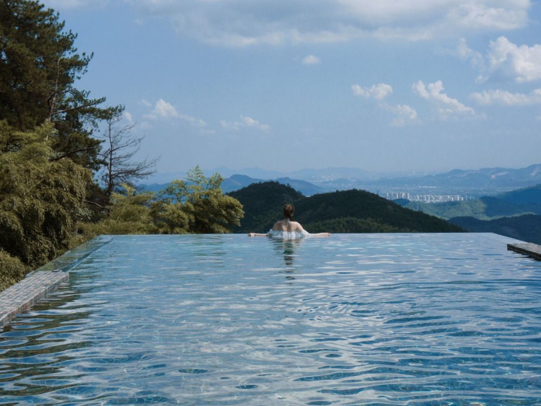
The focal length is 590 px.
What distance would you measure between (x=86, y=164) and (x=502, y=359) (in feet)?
93.2

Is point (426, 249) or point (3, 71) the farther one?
point (3, 71)

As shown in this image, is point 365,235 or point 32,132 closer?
point 365,235

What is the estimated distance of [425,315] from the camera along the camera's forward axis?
5.71 m

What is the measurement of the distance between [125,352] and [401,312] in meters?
2.82

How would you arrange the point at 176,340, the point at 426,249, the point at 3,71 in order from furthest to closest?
the point at 3,71, the point at 426,249, the point at 176,340

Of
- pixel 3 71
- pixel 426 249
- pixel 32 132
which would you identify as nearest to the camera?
pixel 426 249

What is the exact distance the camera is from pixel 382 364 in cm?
406

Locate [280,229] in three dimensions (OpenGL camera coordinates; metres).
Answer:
(0.22, -0.60, -13.34)

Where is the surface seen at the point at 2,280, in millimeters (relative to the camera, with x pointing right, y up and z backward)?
(-5304, -1530, -11639)

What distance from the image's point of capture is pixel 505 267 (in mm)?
9132

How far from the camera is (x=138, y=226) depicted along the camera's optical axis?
22.7 metres

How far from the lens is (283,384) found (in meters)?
3.64

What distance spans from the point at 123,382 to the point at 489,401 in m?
2.20

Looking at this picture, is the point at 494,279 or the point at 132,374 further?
the point at 494,279

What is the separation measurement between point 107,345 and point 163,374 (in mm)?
903

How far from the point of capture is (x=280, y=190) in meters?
77.6

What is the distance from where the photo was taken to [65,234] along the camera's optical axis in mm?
14249

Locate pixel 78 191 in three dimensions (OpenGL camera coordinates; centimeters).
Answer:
(-453, 28, -1388)

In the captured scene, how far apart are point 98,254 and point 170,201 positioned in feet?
43.5

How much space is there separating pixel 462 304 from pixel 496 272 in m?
2.59

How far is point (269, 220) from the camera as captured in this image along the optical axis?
217 ft

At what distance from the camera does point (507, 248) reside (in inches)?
466
